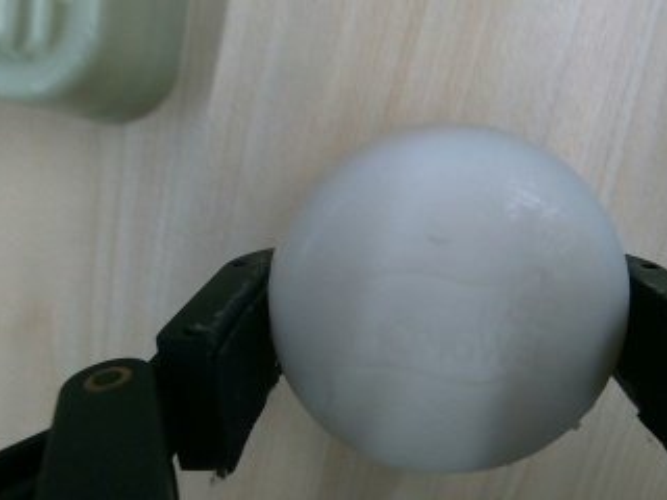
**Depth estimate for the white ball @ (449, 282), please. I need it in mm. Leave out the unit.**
71

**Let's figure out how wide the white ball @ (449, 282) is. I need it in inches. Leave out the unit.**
2.4

